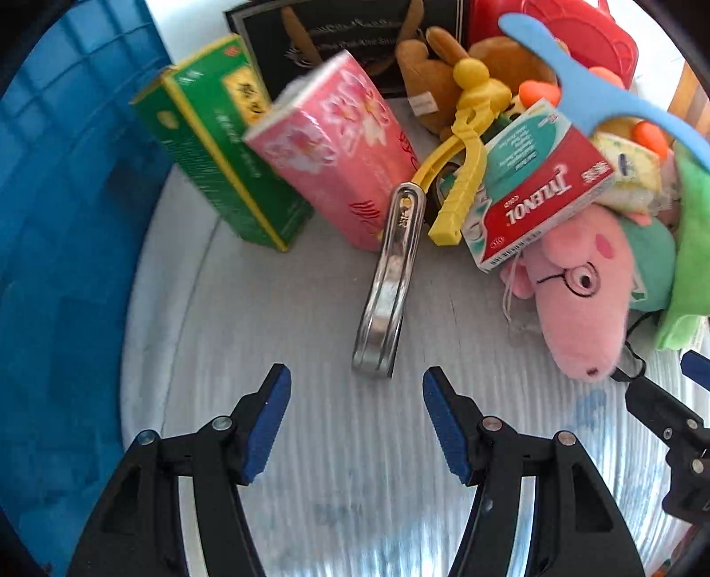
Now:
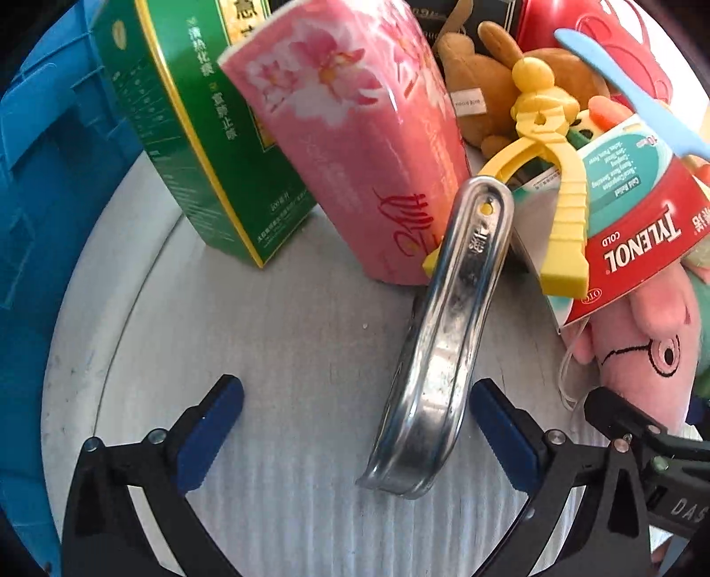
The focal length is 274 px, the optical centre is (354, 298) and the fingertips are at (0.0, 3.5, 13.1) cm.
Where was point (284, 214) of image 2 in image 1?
[296, 213]
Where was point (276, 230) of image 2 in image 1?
[292, 224]
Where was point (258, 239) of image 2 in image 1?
[281, 233]
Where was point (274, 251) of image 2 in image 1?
[293, 237]
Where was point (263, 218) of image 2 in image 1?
[284, 218]
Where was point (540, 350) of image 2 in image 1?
[485, 282]
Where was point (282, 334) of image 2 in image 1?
[303, 290]
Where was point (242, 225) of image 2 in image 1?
[271, 226]
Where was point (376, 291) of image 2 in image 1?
[361, 253]
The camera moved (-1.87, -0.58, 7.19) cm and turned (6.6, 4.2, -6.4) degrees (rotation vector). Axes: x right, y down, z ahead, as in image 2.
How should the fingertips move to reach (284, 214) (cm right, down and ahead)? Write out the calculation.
Same point in image 1: (296, 213)
Lens distortion: too large to triangulate
Depth ≈ 13.4 cm
Right of the camera ≈ -3.6 cm
Down from the camera ≈ -4.4 cm
From the fingertips = (right, down, depth) - fingertips = (-3.6, -4.4, 13.4) - (0.0, 3.5, 13.1) = (-3.6, -7.9, 0.3) cm
Between the fingers? no
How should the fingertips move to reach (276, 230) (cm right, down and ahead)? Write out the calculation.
Same point in image 1: (292, 224)
Lens distortion: too large to triangulate
Depth ≈ 13.4 cm
Right of the camera ≈ -4.0 cm
Down from the camera ≈ -3.5 cm
From the fingertips = (right, down, depth) - fingertips = (-4.0, -3.5, 13.4) - (0.0, 3.5, 13.1) = (-4.0, -7.0, 0.3) cm
Between the fingers? no
